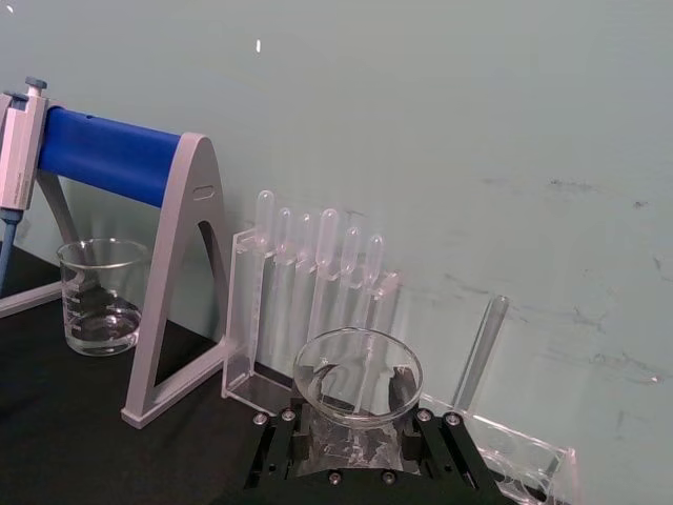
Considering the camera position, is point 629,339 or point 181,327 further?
point 181,327

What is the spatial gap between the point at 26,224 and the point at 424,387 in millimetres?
679

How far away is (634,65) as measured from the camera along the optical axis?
282mm

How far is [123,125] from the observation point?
0.401 meters

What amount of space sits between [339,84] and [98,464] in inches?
15.56

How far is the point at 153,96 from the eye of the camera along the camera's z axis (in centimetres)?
48.9

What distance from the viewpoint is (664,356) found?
0.319 metres

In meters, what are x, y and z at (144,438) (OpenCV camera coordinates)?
(-0.177, 0.173, 0.383)

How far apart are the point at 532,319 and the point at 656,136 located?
16.4cm

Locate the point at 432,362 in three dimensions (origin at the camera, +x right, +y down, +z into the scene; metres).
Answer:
(0.098, 0.109, 0.411)

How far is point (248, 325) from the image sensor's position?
455 mm

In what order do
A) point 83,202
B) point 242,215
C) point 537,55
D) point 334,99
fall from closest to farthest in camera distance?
point 537,55, point 334,99, point 242,215, point 83,202

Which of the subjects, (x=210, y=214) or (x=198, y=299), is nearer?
(x=210, y=214)

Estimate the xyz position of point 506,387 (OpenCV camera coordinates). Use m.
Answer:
(0.160, 0.126, 0.383)

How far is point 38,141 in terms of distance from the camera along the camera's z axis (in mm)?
430

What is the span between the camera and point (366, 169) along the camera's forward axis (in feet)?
1.282

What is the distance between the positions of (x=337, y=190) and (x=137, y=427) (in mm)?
298

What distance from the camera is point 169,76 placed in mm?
470

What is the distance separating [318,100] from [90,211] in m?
0.406

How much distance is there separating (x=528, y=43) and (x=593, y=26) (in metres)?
0.041

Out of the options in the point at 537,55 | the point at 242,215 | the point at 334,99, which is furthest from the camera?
the point at 242,215

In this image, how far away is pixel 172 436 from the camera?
39.1 centimetres
